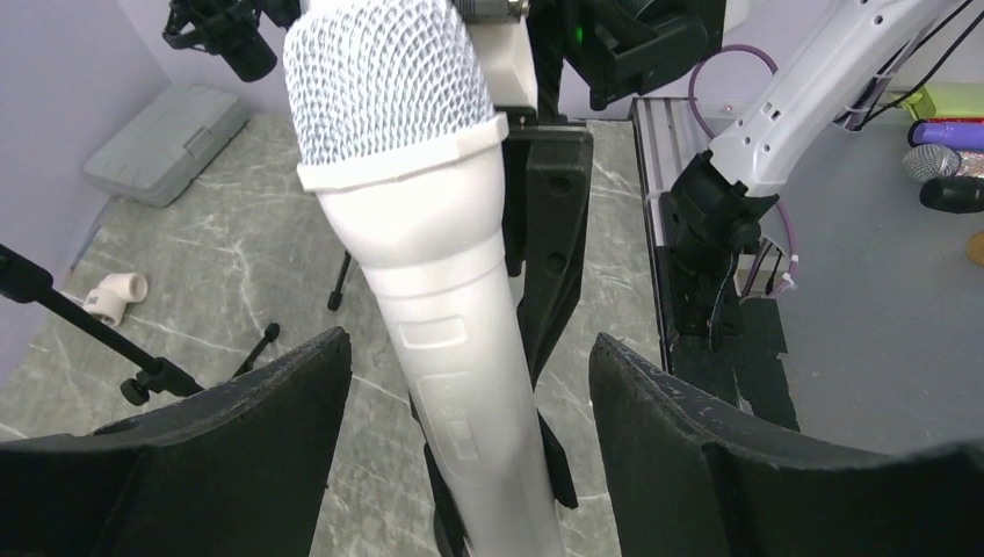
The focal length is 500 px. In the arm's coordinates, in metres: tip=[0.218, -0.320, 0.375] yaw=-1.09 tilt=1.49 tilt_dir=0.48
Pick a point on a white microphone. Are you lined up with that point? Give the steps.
White microphone: at (400, 127)
Going straight down, the gripper lands at: (470, 340)
Gap right in the image ≈ -0.009 m
Gap up in the image ≈ 0.014 m
Image right, in the arm's axes = (cos(yaw), sin(yaw)) = (cos(-1.09), sin(-1.09)) = (0.462, -0.887)
Image up, in the arm's axes = (-sin(yaw), cos(yaw)) = (0.887, 0.462)
Move = gap right × image right + gap up × image up = -0.009 × (0.462, -0.887) + 0.014 × (0.887, 0.462) = (0.008, 0.014) m
Target = tip + move = (0.218, -0.320) + (0.008, 0.014) = (0.226, -0.306) m
Length of the move = √(0.008² + 0.014²) = 0.016 m
Lined up (within 0.02 m)? 0.016 < 0.02, so yes
